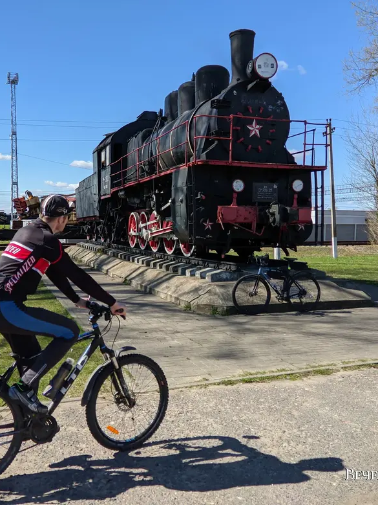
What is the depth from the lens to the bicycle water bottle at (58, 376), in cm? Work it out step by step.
Edge pixels: (71, 358), (47, 397)
True size parallel to the image plane ≈ 33.9 cm
Size in pixels = sqrt((71 - 47)^2 + (397 - 358)^2) = 46 px
Focal length ≈ 480 px
Depth = focal length * true size / size in pixels = 480 * 33.9 / 46 = 353.7 cm
